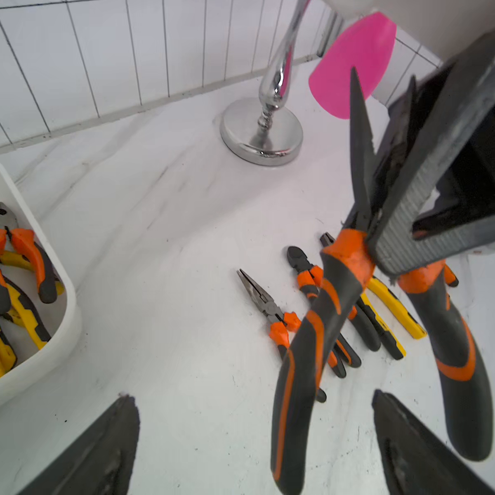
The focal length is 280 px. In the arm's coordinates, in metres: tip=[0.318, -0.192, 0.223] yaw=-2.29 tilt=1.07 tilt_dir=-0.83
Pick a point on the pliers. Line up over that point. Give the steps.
Pliers: pixel (4, 229)
Going straight down, the gripper lands at: (204, 432)
Error right in the image ~ -0.228 m
Error up in the image ~ 0.169 m
Image right, in the arm's axes = (cos(yaw), sin(yaw)) = (cos(-2.29), sin(-2.29)) = (-0.659, -0.752)
Image up, in the arm's axes = (-sin(yaw), cos(yaw)) = (0.752, -0.659)
Move = error right * image right + error up * image up = -0.228 * (-0.659, -0.752) + 0.169 * (0.752, -0.659) = (0.277, 0.060) m
Target = tip + move = (0.318, -0.192) + (0.277, 0.060) = (0.595, -0.132) m
Length of the move = sqrt(0.277**2 + 0.060**2) = 0.283 m
Lined up already (within 0.02 m)? 0.283 >= 0.02, so no
